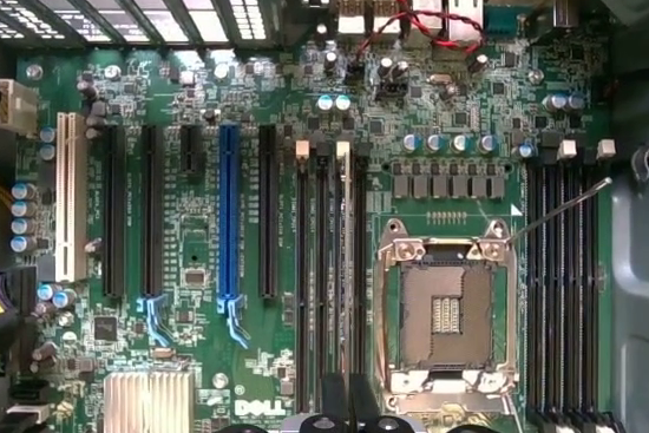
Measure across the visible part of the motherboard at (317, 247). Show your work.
Real size ≈ 31.8 cm
Edges: (12, 247), (609, 247)
Size in pixels = 609 - 12 = 597 px
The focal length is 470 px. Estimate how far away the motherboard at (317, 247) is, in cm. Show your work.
Distance from the camera = focal length * real size / size in pixels = 470 * 31.8 / 597 = 25.0 cm
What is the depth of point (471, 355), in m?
0.25
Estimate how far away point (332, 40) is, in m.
0.25
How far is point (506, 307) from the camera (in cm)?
25.0
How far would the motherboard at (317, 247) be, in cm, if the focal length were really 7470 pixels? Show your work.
Distance from the camera = focal length * real size / size in pixels = 7470 * 31.8 / 597 = 397.9 cm
